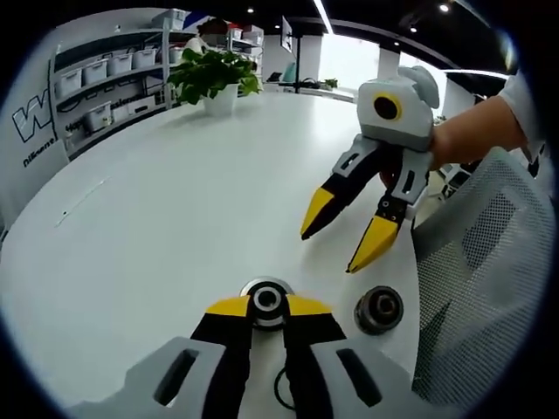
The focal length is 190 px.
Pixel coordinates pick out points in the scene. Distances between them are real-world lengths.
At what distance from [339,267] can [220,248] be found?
0.121 meters

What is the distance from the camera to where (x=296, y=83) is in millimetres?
1600

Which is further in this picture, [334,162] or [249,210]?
[334,162]

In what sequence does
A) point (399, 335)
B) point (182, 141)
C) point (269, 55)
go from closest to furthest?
point (399, 335)
point (182, 141)
point (269, 55)

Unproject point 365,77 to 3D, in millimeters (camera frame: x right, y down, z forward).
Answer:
(2337, -3563, 3481)

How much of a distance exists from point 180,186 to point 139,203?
0.243 feet

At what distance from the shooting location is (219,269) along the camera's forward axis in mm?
163

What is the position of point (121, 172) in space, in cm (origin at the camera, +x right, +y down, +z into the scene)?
(-35.5, -9.2, 30.6)

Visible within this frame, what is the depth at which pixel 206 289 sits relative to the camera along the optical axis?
0.480 ft

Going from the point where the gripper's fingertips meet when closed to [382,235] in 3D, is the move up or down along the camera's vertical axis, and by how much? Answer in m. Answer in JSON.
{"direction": "up", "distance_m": 0.042}

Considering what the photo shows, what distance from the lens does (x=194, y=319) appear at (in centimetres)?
12.4

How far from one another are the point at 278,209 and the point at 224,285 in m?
0.115

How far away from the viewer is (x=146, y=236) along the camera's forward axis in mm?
183

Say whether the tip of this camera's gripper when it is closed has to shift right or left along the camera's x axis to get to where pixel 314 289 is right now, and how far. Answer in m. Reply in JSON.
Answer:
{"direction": "right", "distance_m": 0.030}

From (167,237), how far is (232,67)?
2.044 feet

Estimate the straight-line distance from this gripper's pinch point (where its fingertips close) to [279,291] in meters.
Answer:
0.014

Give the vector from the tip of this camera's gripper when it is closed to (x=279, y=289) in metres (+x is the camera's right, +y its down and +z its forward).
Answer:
(-0.002, -0.001, 0.015)

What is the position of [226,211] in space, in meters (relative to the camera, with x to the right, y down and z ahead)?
(-0.062, -0.001, 0.223)

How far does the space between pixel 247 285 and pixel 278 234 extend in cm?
7.8

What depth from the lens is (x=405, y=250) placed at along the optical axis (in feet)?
0.599

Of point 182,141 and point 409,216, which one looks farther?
point 182,141

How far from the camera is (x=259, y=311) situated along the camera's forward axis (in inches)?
4.59

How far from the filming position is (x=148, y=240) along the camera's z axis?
18.0 cm

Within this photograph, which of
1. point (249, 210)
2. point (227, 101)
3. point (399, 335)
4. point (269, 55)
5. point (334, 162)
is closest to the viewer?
point (399, 335)

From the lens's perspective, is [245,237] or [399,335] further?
[245,237]

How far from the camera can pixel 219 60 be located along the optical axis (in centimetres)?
47.6

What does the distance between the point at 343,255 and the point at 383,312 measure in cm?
7.5
